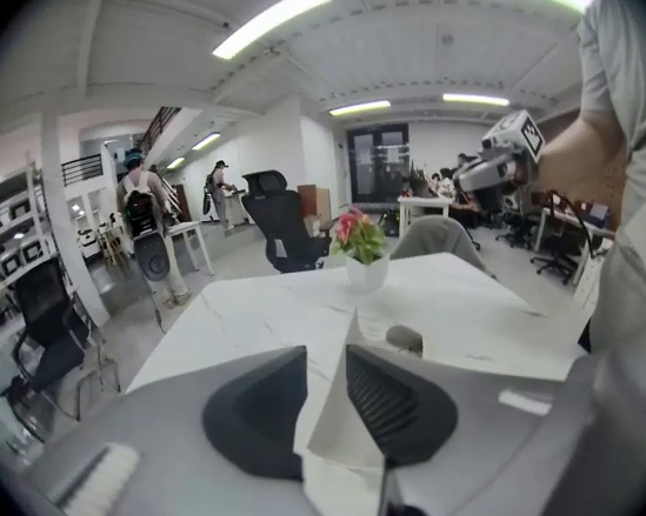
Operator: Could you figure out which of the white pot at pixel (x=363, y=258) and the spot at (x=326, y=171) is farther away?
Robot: the spot at (x=326, y=171)
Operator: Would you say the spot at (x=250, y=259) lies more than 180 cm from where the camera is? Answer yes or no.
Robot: yes
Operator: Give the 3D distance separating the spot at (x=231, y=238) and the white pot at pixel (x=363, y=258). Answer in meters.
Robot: 4.005 m
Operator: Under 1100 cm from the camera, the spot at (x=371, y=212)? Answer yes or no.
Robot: yes
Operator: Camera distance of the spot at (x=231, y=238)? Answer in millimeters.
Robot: 3678 mm
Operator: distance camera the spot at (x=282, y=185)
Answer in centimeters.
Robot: 109.7 cm
